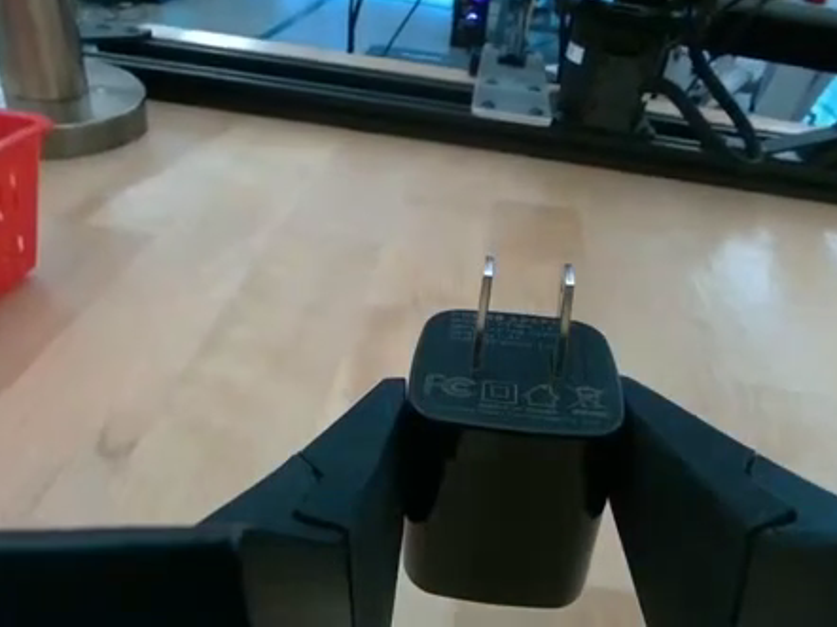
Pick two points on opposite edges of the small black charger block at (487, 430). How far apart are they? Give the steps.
True size: about 2.8 cm
Endpoints: (406, 423), (611, 443)
Size in the image = sqrt((611 - 406)^2 + (443 - 423)^2) = 206 px
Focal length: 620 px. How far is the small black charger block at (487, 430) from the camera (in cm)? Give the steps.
Depth = focal length * true size / size in the image = 620 * 2.8 / 206 = 8.4 cm
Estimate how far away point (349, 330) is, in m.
0.22
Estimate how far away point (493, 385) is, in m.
0.09
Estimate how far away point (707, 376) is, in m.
0.23
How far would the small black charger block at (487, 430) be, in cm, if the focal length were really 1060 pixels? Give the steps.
Depth = focal length * true size / size in the image = 1060 * 2.8 / 206 = 14.4 cm
